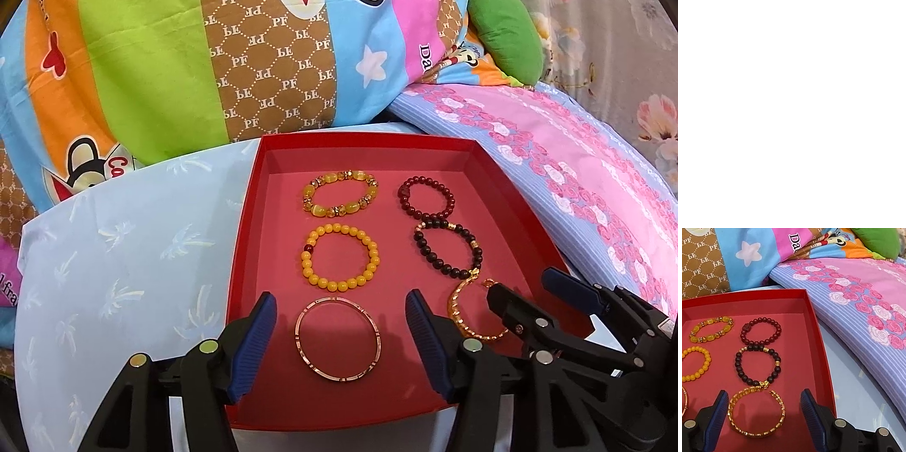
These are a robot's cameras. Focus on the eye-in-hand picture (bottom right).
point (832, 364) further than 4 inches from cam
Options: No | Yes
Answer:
Yes
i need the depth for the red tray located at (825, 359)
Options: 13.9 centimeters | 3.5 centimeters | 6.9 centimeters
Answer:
13.9 centimeters
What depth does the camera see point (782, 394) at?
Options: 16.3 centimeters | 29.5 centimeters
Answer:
16.3 centimeters
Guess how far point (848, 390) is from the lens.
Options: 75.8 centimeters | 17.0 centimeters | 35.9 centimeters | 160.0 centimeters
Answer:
17.0 centimeters
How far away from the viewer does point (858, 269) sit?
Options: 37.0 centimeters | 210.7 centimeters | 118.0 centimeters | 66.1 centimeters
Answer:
37.0 centimeters
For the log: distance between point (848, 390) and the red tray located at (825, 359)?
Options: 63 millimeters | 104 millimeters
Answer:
63 millimeters
